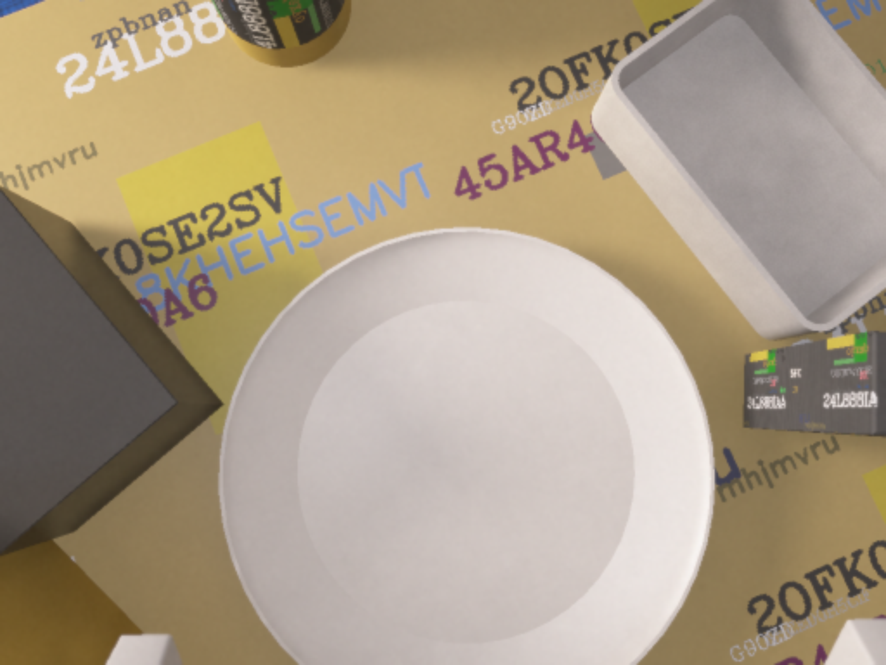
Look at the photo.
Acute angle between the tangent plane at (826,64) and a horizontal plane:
90°
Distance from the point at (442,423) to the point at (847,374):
5.4 inches
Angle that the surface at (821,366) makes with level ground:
90°
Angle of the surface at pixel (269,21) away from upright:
0°
